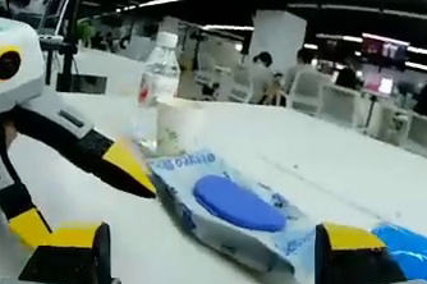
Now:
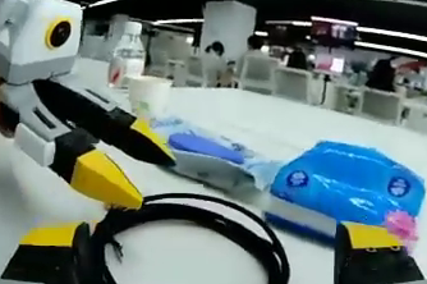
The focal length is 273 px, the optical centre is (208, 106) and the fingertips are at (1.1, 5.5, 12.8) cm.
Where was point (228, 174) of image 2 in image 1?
[260, 256]
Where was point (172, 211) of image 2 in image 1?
out of view
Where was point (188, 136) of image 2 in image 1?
[221, 181]
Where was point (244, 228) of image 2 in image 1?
out of view
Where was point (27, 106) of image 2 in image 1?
out of view
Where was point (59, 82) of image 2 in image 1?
[29, 108]
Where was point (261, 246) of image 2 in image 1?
out of view
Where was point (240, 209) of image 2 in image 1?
out of view
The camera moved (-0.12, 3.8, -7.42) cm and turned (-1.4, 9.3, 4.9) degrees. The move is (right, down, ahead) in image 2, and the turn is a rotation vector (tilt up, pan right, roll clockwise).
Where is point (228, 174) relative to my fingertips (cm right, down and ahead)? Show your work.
Match in image 1: (260, 256)
Lens distortion: too large to triangulate
Depth by eye: about 26.3 cm
Right of the camera: about 2.0 cm
Down from the camera: about 6.8 cm
Offset = (right, down, depth) - fingertips = (2.0, 6.8, 26.3) - (1.1, 5.5, 12.8) = (0.9, 1.3, 13.5) cm
Is that point where the fingertips would close? no
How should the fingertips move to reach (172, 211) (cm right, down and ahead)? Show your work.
Match in image 1: out of view, so can't triangulate
Depth by eye: about 19.6 cm
Right of the camera: about -2.7 cm
Down from the camera: about 8.1 cm
Offset = (right, down, depth) - fingertips = (-2.7, 8.1, 19.6) - (1.1, 5.5, 12.8) = (-3.8, 2.6, 6.8) cm
Is that point where the fingertips would close? no
